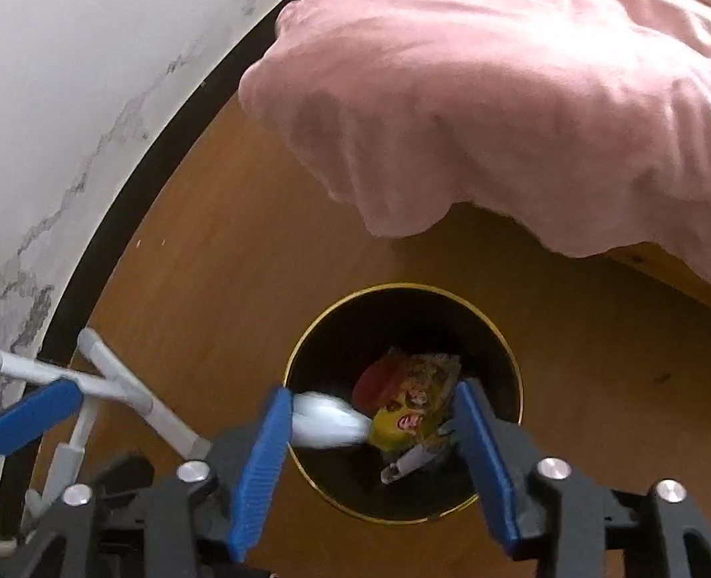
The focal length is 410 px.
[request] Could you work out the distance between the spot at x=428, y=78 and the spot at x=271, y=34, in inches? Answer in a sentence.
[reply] The direct distance between the spot at x=428, y=78 and the spot at x=271, y=34 works out to 40.9 inches.
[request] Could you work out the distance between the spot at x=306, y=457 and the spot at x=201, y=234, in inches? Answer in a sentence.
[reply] The direct distance between the spot at x=306, y=457 and the spot at x=201, y=234 works out to 24.8 inches.
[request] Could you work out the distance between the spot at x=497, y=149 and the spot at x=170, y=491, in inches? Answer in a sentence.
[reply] The direct distance between the spot at x=497, y=149 and the spot at x=170, y=491 works out to 12.8 inches.
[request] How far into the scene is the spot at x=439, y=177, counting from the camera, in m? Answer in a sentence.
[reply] From where the picture was taken, the spot at x=439, y=177 is about 0.383 metres away.
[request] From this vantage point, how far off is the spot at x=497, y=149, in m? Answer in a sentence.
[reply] Looking through the camera, the spot at x=497, y=149 is about 0.310 metres away.
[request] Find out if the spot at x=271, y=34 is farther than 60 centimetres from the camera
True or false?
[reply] True.
